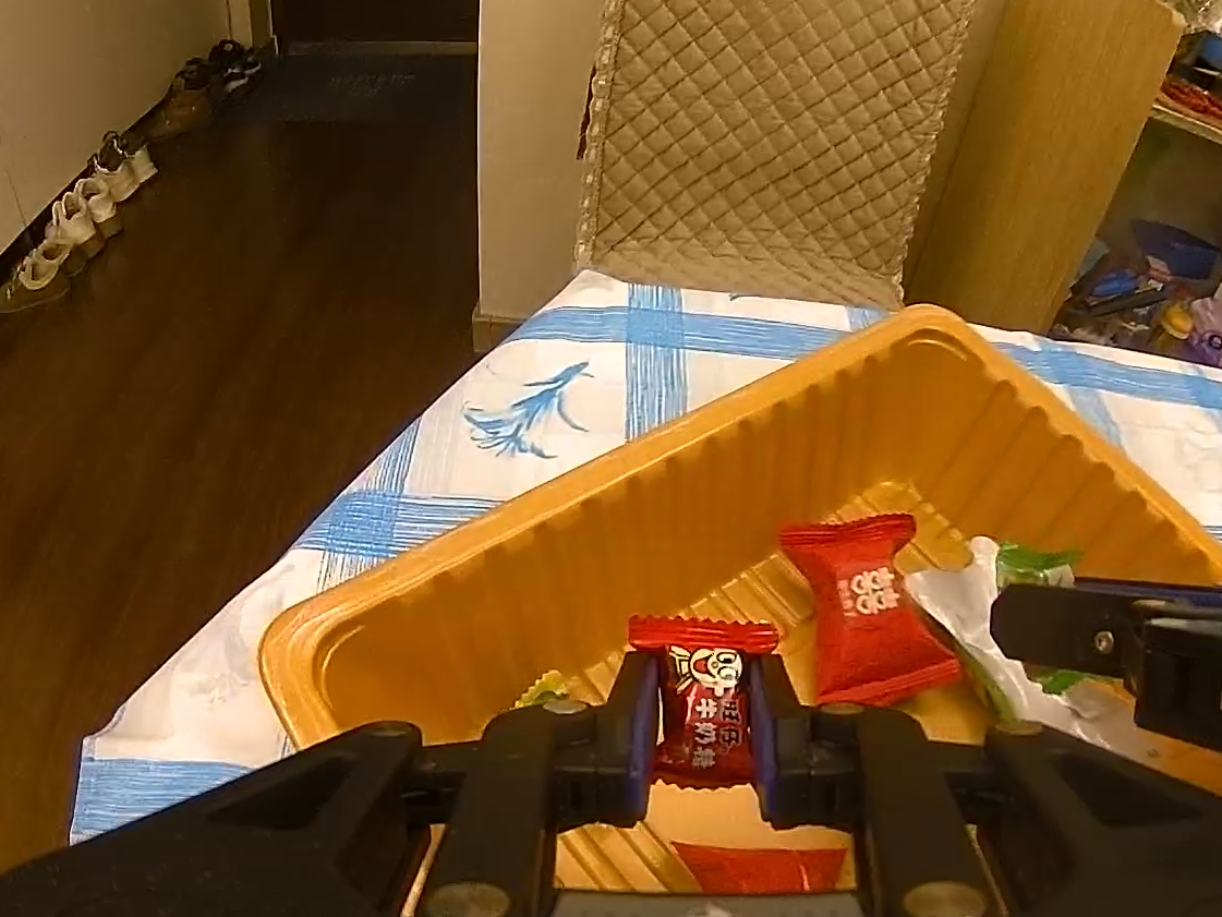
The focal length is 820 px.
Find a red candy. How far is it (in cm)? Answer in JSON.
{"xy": [706, 710], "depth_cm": 14.4}
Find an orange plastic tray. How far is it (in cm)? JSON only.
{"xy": [906, 415], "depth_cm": 31.7}
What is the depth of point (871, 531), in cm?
27.7
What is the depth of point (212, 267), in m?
1.524
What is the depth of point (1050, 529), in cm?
29.3
